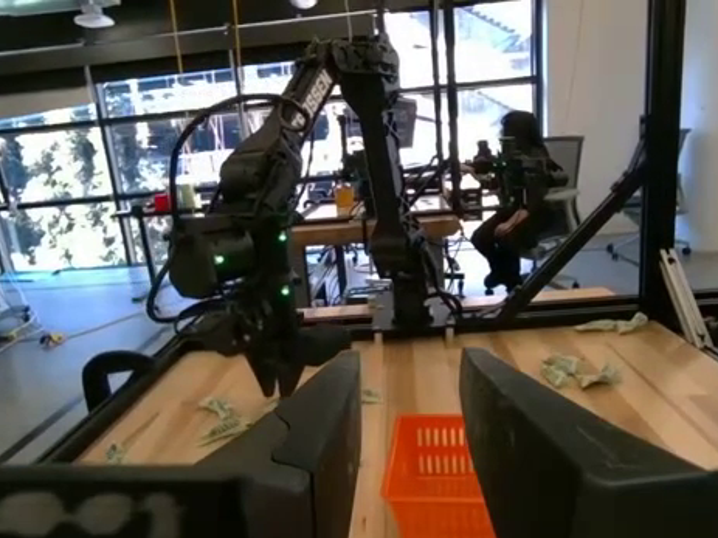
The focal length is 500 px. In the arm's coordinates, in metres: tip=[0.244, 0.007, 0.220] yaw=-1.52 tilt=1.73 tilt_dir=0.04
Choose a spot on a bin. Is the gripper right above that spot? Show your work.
Bin: pixel (439, 464)
Spot straight below the gripper: below the image
Offset right in the image ≈ 0.033 m
Offset up in the image ≈ 0.291 m
Image right, in the arm's axes = (cos(yaw), sin(yaw)) = (cos(-1.52), sin(-1.52)) = (0.051, -0.999)
Image up, in the arm's axes = (-sin(yaw), cos(yaw)) = (0.999, 0.051)
Move = offset right · image right + offset up · image up = 0.033 · (0.051, -0.999) + 0.291 · (0.999, 0.051) = (0.292, -0.018) m
Target = tip + move = (0.244, 0.007) + (0.292, -0.018) = (0.536, -0.011) m
Distance to move = √(0.292² + (-0.018)²) = 0.293 m
Lined up (within 0.02 m)? 0.293 ≥ 0.02, so no
